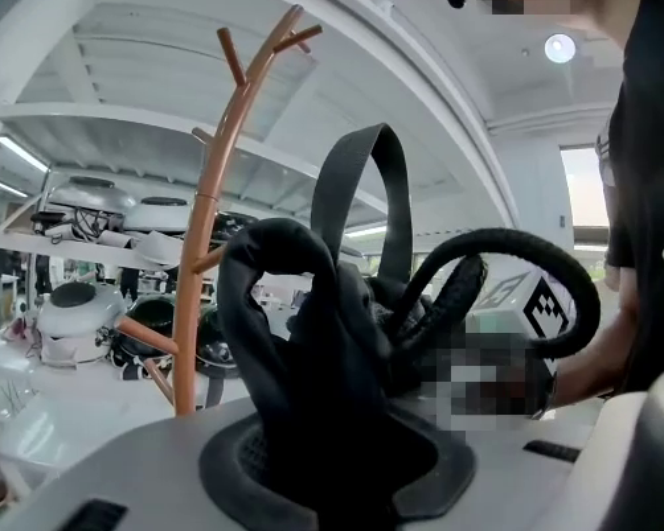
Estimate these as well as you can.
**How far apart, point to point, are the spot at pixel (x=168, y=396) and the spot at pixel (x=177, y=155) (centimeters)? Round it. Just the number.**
90

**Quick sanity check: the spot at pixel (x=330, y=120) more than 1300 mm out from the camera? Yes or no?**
Yes

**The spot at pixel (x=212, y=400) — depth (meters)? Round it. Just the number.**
0.50

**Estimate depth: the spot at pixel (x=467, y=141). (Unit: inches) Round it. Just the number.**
60

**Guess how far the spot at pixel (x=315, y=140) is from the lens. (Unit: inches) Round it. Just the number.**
81

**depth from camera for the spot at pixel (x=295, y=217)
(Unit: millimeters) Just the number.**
1434

